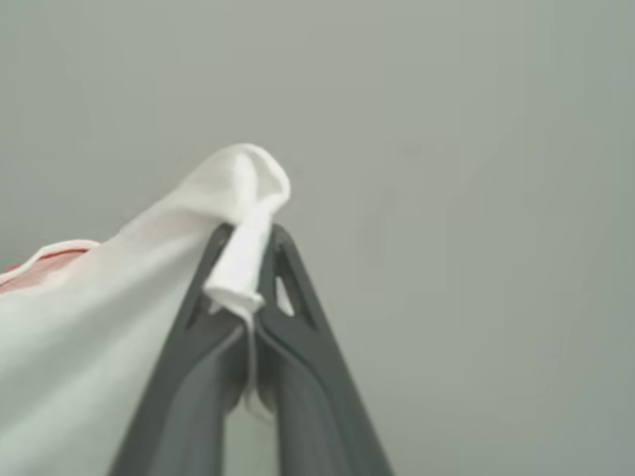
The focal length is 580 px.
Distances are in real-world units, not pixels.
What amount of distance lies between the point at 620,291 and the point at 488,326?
10.1cm

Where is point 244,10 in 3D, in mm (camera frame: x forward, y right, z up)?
(447, -58, 183)

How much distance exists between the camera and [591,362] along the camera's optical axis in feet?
1.689

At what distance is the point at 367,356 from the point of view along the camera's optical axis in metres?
0.559

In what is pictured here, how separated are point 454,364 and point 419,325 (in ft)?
0.157

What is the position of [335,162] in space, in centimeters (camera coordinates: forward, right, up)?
(48.5, 1.4, 6.3)

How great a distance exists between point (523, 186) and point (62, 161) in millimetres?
418

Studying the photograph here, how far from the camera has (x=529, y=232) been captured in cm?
47.8

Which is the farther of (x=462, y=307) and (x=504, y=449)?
(x=504, y=449)

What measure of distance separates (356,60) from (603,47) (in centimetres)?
16.6

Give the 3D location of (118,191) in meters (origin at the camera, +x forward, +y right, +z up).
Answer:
(0.546, -0.194, 0.044)

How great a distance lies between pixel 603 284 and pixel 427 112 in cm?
18.9

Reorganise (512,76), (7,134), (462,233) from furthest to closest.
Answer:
(7,134)
(462,233)
(512,76)

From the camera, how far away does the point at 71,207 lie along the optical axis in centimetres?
56.8

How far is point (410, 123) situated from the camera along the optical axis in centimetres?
46.0

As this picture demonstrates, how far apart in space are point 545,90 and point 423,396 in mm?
292

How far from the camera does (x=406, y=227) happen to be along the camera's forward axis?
498 mm

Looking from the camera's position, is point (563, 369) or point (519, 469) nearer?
point (563, 369)

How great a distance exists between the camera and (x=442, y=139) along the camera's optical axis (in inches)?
18.11

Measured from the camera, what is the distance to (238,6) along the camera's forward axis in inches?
17.61

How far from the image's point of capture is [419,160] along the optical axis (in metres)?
0.470

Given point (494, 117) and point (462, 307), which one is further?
point (462, 307)

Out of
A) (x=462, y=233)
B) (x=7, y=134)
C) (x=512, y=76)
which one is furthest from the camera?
(x=7, y=134)
